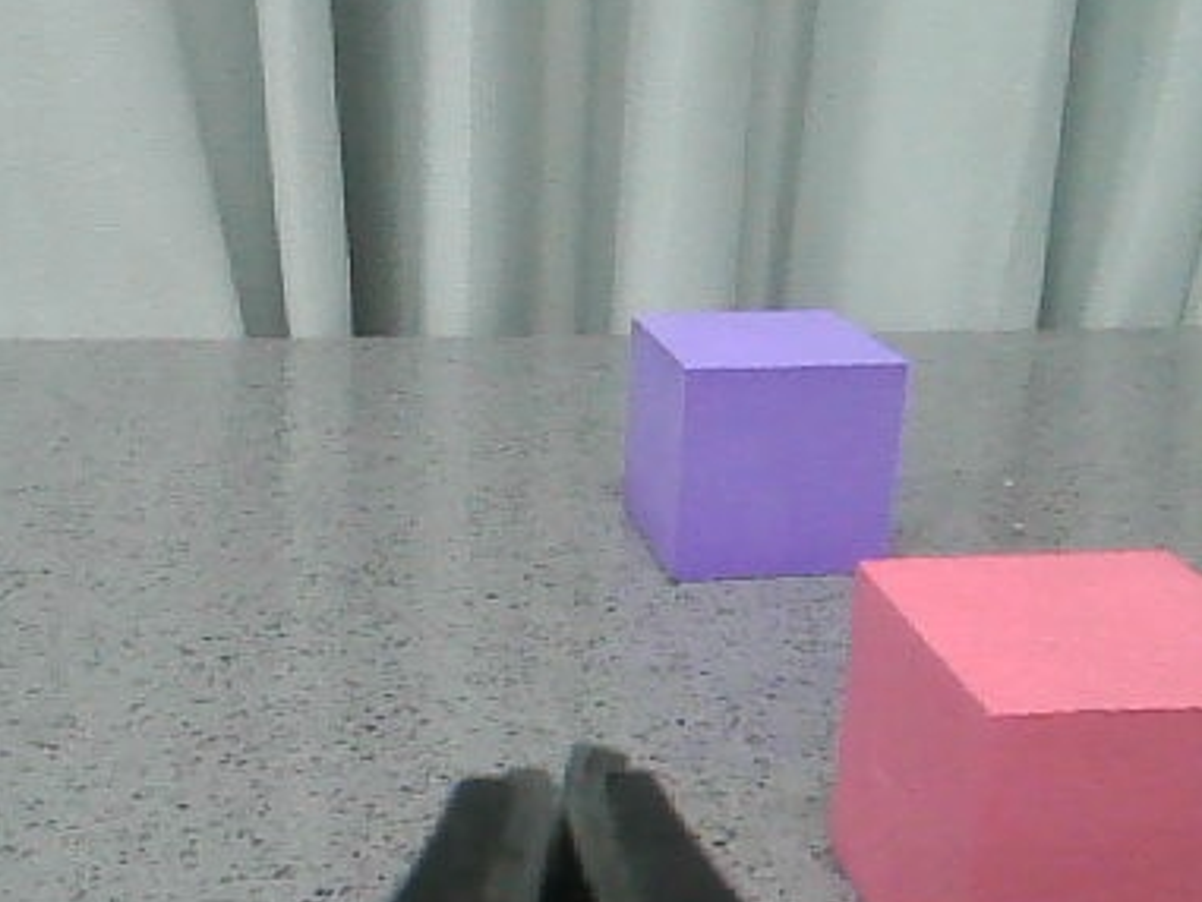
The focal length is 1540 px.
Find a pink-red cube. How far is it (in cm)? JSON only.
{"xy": [1093, 780], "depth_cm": 22.9}
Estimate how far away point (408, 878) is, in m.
0.100
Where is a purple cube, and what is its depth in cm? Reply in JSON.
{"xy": [768, 439], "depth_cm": 40.2}
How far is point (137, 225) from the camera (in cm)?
62.3
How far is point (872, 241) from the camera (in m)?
0.686
